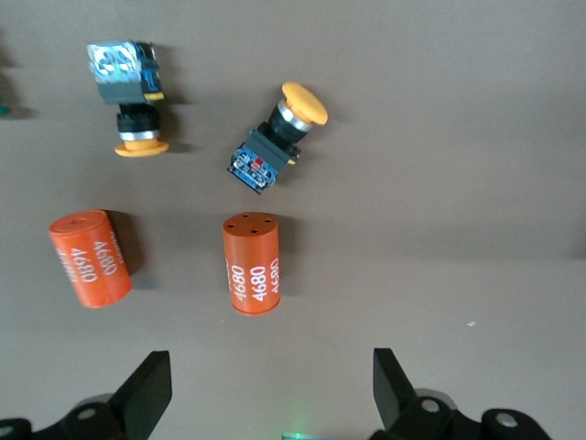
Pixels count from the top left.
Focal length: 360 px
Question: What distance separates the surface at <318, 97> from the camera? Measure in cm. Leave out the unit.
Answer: 26.1

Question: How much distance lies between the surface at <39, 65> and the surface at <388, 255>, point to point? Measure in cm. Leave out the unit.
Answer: 32.0

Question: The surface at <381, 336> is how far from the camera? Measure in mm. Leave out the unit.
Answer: 362

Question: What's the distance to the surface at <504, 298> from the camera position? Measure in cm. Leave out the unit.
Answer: 32.5

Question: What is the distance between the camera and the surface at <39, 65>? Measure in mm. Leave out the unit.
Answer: 270

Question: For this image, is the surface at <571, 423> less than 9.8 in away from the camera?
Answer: no

